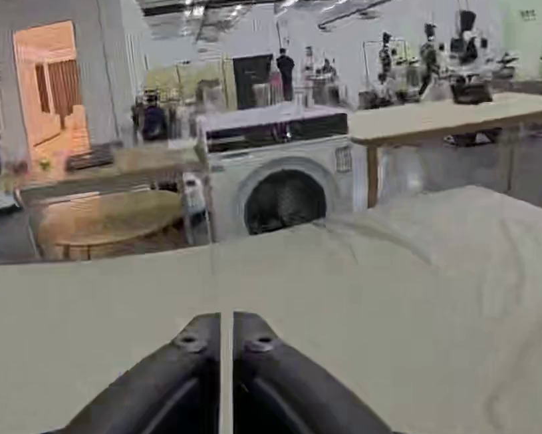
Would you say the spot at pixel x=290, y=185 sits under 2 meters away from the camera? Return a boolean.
True

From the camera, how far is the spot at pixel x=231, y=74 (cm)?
It's roughly 722.4 centimeters from the lens.

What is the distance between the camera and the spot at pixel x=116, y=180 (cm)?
About 141.1 centimeters from the camera.

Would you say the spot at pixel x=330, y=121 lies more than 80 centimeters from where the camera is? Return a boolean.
True

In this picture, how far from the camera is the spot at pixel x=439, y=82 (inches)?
195.3 inches.

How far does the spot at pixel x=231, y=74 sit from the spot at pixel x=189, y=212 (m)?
Around 6.147 meters, point to point.

